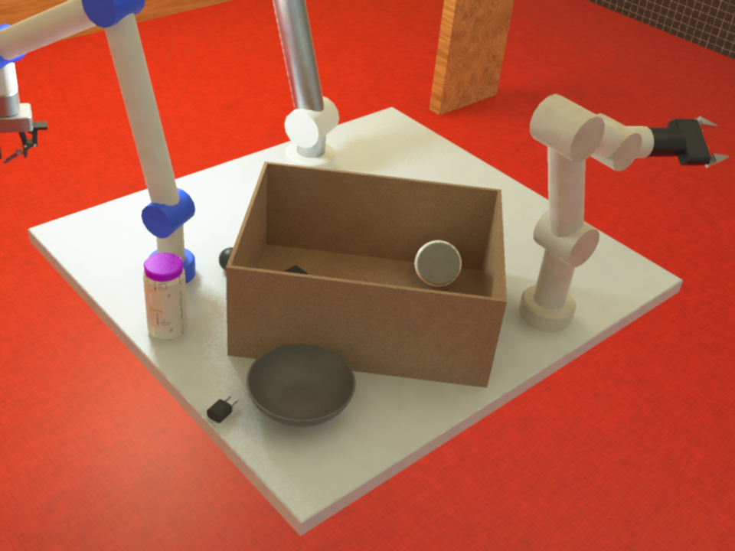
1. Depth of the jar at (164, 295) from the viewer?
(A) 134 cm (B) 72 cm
(A)
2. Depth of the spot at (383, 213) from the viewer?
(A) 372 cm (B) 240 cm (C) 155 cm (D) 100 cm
(C)
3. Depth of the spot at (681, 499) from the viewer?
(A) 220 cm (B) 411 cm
(A)
